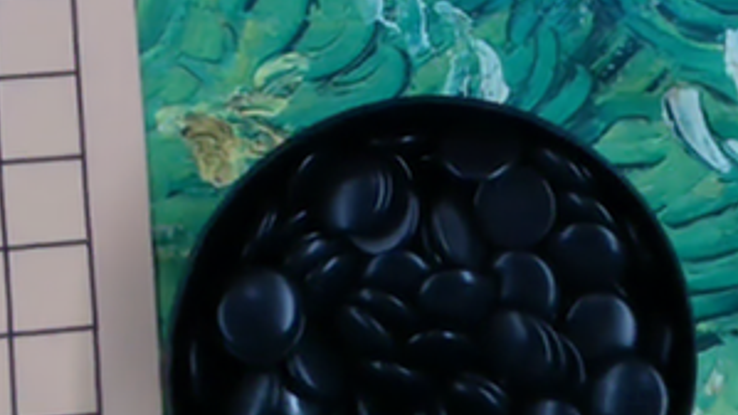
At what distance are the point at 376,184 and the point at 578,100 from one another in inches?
2.90

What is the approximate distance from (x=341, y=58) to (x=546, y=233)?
0.275ft

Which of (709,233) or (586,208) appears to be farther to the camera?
(709,233)

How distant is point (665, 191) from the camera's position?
12.57 inches

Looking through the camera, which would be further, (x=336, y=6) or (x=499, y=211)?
(x=336, y=6)

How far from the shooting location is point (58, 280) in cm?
32.4

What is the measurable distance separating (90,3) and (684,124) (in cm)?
17.5

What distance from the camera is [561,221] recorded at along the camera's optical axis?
28.2 centimetres

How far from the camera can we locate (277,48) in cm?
32.5

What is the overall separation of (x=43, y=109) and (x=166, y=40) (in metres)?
0.039

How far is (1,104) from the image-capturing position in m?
0.326

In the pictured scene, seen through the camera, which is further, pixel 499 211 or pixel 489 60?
pixel 489 60

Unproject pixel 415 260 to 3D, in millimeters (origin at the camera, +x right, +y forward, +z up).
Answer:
(12, 285, -14)

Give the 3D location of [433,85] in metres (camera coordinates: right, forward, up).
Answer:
(0.019, 0.322, 0.035)

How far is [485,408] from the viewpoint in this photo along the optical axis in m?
0.284

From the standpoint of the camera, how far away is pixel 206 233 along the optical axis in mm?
280

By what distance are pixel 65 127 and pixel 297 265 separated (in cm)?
8.7

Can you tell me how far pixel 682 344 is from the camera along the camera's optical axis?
0.914 ft

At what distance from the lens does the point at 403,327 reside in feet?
0.937

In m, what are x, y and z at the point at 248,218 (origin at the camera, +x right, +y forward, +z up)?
(-0.030, 0.286, -0.003)
